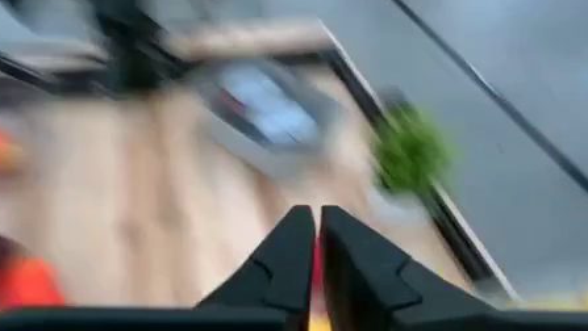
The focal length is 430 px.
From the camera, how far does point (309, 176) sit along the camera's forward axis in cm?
63.0

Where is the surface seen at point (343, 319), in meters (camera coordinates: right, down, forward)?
(0.009, 0.030, 0.083)

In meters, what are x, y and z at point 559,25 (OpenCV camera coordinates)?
(1.797, -0.950, 2.922)

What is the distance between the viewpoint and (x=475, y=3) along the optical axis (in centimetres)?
305.1

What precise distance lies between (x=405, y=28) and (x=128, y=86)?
231.9 cm

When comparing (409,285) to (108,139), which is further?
(108,139)

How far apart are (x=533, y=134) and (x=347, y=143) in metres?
1.73

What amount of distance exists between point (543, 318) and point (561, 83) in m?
2.83

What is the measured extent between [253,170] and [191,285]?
0.650ft

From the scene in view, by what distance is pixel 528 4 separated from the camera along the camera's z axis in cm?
311.4

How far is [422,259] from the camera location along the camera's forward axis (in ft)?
1.82

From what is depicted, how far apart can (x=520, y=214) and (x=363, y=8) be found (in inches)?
67.23

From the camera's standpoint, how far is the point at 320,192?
24.07 inches

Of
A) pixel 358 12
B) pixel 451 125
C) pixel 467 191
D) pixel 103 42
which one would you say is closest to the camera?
pixel 103 42

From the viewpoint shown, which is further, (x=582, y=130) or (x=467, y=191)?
(x=582, y=130)

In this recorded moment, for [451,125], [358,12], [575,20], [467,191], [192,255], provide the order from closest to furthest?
1. [192,255]
2. [467,191]
3. [451,125]
4. [358,12]
5. [575,20]

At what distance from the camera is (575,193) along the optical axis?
181.3cm

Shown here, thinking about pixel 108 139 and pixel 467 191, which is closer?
pixel 108 139

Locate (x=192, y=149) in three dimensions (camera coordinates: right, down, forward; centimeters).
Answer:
(-15.3, -2.5, 64.0)

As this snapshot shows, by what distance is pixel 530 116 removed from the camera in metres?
2.16

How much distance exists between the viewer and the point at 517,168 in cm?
187.4

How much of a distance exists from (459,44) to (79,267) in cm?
260.8

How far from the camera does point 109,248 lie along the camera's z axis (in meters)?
0.51
